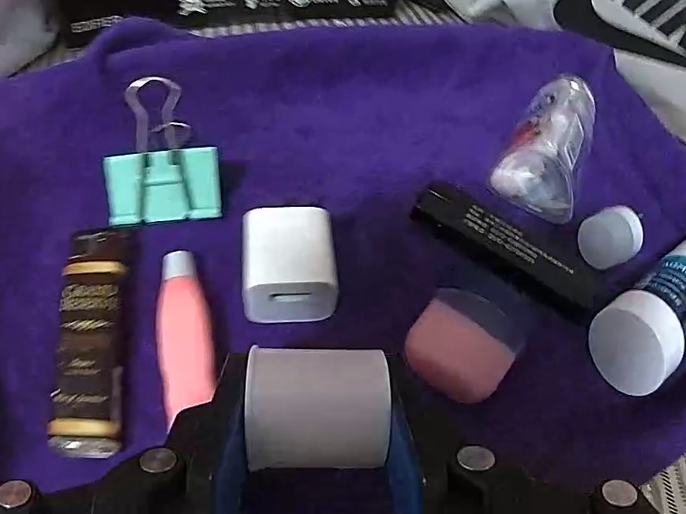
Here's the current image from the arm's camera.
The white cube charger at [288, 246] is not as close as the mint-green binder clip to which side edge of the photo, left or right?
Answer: left
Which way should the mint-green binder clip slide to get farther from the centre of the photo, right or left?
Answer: left
